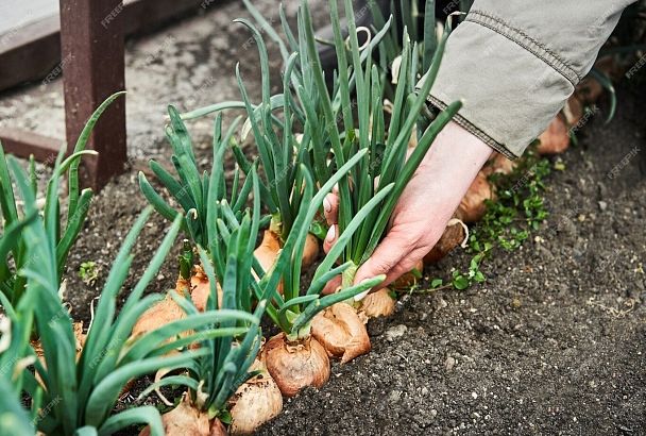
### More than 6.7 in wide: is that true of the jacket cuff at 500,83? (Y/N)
N.

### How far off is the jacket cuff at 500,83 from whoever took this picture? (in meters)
0.959

